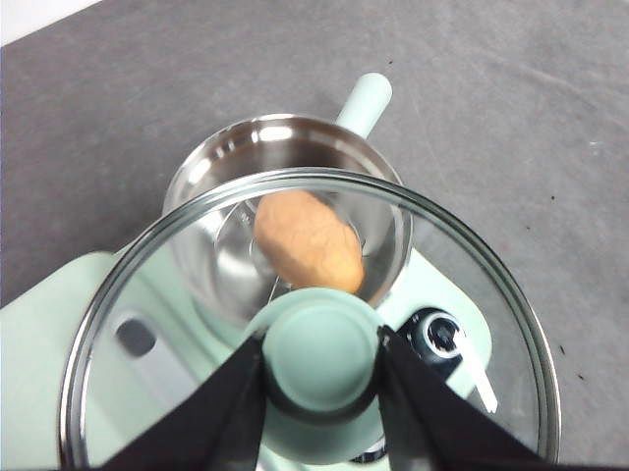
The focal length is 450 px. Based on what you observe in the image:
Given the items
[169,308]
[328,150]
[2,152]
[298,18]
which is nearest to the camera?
[169,308]

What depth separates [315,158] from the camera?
1.045ft

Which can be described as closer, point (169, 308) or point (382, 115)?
point (169, 308)

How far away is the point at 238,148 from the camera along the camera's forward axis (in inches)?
12.06

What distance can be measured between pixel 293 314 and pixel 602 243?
1.536ft

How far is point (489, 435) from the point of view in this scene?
0.238 ft

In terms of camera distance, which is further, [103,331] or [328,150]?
[328,150]

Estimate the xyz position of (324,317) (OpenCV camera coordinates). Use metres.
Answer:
(0.001, 0.020, 0.107)

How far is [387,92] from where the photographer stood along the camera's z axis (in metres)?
0.368

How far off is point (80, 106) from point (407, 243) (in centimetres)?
38.5

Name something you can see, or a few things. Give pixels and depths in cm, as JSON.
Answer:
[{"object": "potato", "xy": [307, 240], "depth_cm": 27.9}, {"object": "lid", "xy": [306, 325], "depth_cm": 10.6}]

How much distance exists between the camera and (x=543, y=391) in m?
0.146

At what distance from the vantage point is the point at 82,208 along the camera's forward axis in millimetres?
419

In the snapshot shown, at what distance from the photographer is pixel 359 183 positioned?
0.541 feet

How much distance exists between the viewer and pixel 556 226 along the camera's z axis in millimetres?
470

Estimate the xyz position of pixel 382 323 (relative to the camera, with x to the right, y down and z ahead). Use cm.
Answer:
(1.7, 2.4, 12.1)

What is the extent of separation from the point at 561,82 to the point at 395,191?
0.514 m

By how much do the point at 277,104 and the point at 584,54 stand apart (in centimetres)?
41.6
